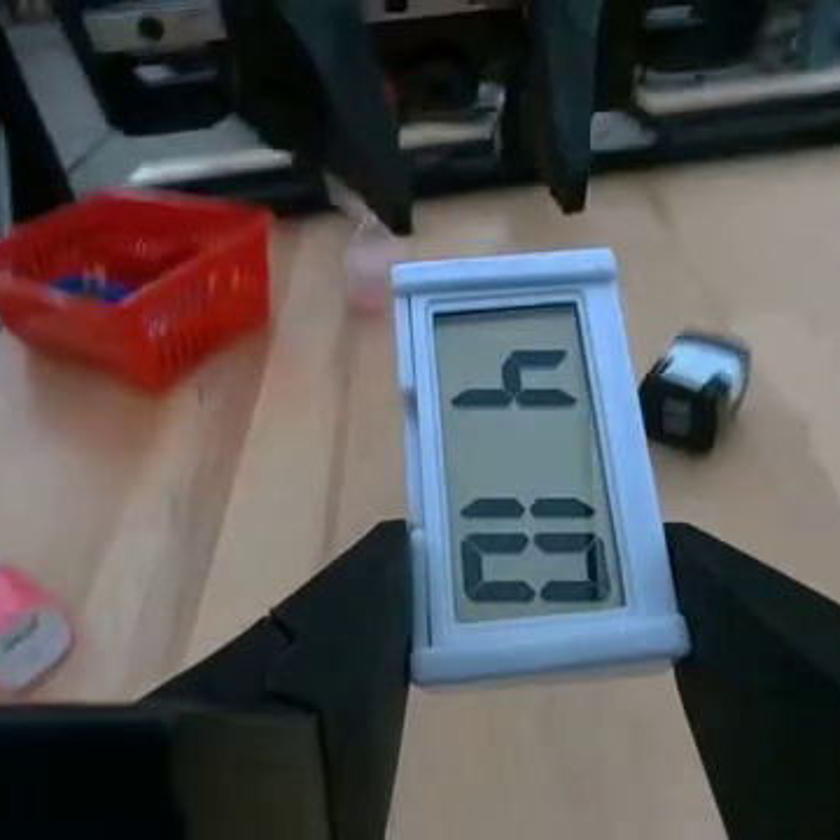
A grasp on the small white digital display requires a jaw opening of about 1.3 inches.
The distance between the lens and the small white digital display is 4.1 inches.
